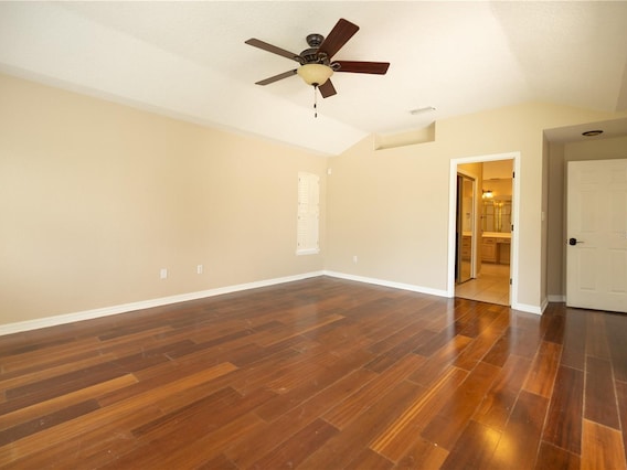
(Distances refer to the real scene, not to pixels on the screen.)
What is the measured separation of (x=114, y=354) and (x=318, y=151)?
15.7ft

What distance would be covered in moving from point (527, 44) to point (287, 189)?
13.2 feet

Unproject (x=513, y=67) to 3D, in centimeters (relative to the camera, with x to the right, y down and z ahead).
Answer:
(210, -176, 330)

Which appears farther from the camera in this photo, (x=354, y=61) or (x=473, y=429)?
(x=354, y=61)

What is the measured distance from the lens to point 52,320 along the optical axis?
336 cm

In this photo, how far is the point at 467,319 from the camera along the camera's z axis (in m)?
3.91

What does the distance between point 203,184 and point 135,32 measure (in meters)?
2.11

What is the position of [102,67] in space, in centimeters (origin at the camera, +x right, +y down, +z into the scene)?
(-217, -171, 312)

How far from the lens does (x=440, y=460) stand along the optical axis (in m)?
1.61

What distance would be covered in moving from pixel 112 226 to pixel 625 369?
536cm

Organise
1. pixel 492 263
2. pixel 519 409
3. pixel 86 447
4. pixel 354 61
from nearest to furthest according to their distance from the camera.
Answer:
pixel 86 447 → pixel 519 409 → pixel 354 61 → pixel 492 263

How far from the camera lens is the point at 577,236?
4.57 m

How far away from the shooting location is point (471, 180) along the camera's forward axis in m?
6.60

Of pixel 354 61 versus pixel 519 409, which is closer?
pixel 519 409

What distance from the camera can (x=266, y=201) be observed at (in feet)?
18.2

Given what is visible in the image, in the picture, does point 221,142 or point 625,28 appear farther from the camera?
point 221,142

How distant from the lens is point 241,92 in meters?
4.00

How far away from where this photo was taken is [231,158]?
4.96 m

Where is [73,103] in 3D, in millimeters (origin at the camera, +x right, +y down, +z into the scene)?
(-2688, -1476, 3403)

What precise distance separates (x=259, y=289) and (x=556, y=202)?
499 centimetres

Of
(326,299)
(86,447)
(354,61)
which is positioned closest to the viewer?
(86,447)

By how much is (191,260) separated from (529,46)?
15.1 ft

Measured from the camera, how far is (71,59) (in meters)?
2.95
